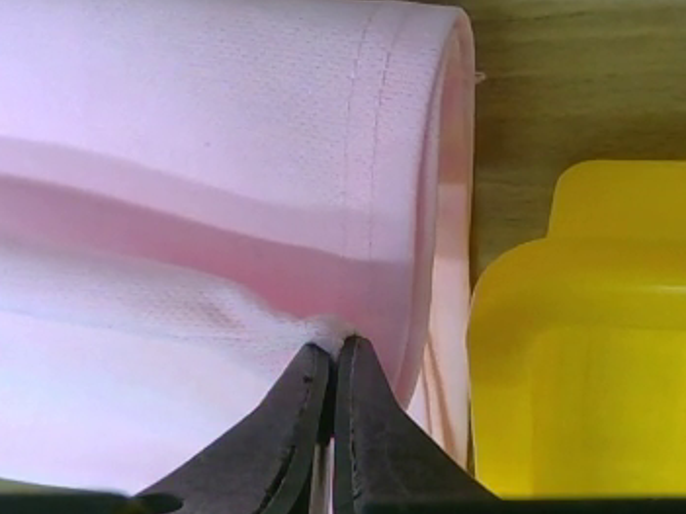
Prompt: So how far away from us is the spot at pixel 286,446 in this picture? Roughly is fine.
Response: Approx. 9 cm

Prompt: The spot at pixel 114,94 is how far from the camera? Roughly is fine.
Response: Approx. 18 cm

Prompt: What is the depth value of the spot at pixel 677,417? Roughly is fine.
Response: Approx. 22 cm

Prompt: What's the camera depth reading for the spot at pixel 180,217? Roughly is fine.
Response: Approx. 19 cm

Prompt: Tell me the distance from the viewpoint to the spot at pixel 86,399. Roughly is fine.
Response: Approx. 27 cm

